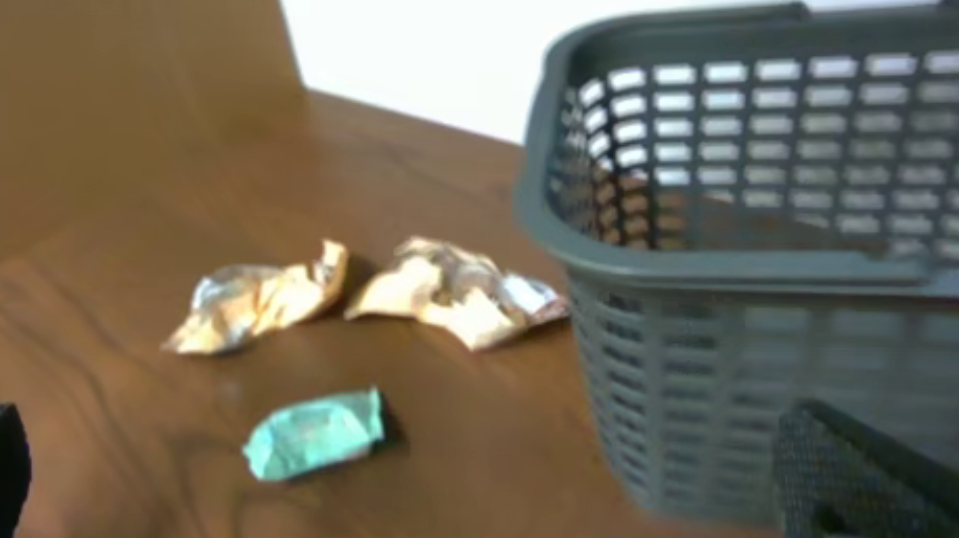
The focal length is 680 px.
Prompt: Measure the width of the teal packet located at (323, 432) from the image.
Response: 2.0 inches

Prompt: Give me a length estimate for the teal packet located at (323, 432).
Response: 4.5 inches

Prompt: Give me the range from the camera to the tan wrapper located at (254, 298).
Response: 27.8 inches

